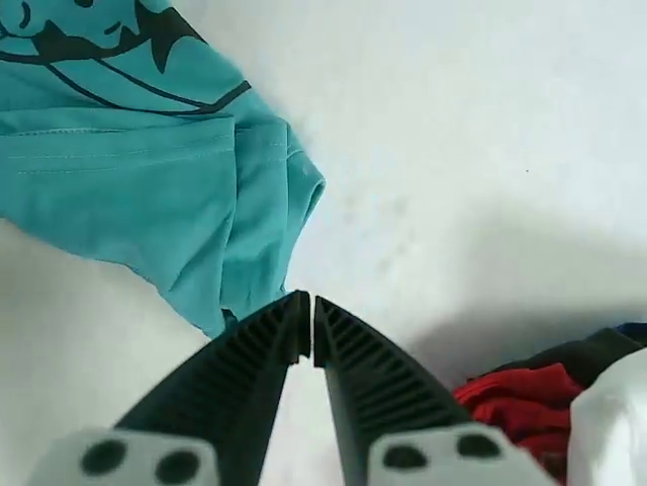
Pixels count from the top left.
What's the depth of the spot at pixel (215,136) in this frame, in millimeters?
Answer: About 229 millimeters.
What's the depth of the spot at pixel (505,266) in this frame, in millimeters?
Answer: About 268 millimeters.
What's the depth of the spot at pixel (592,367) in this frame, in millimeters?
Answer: About 231 millimeters.
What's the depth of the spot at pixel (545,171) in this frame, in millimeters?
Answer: About 261 millimeters.
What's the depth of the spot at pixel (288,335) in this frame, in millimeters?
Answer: About 120 millimeters.
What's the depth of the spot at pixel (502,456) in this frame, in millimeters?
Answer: About 74 millimeters.
